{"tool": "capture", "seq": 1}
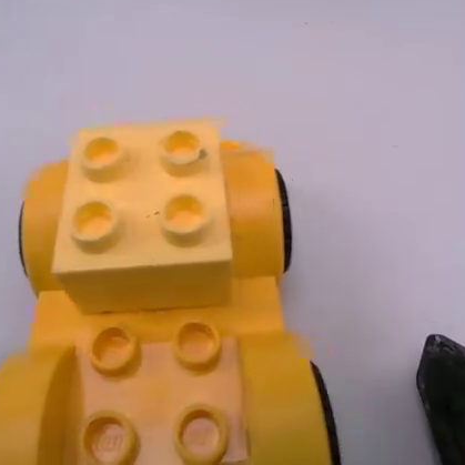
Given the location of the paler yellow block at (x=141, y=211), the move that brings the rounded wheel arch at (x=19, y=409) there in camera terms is 2 cm to the right, 3 cm up and 1 cm forward.
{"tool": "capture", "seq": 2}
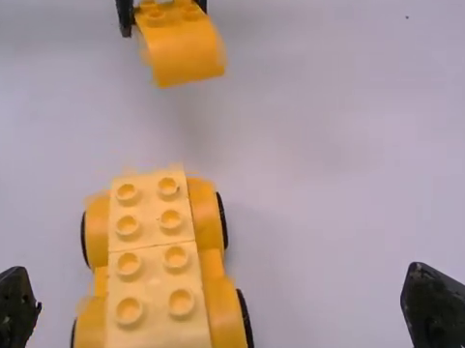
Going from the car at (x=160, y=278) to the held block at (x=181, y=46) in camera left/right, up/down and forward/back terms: 0 cm to the right, 9 cm up and 4 cm forward.
